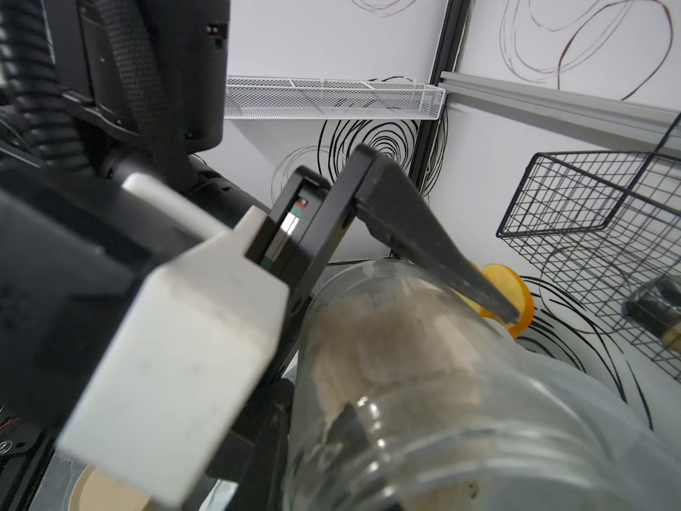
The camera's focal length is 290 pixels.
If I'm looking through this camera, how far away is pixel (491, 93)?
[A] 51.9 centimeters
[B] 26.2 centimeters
[A]
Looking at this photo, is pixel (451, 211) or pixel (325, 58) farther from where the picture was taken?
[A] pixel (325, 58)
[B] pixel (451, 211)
[B]
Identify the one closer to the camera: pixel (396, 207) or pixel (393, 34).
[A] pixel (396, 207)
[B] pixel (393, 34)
[A]
